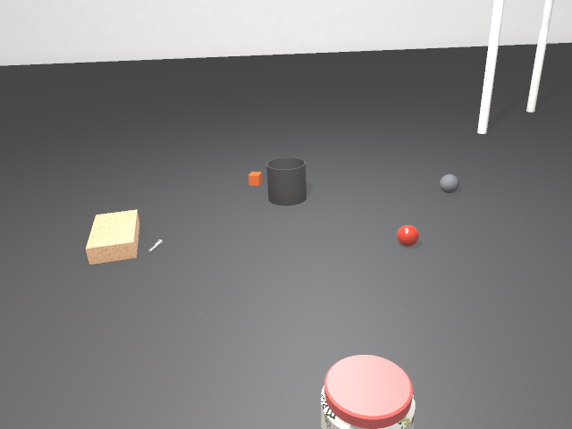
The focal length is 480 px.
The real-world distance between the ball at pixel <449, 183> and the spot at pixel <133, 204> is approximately 28.7 inches.
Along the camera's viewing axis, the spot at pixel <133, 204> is 44.3 inches out.
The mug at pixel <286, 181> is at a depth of 41.6 inches.
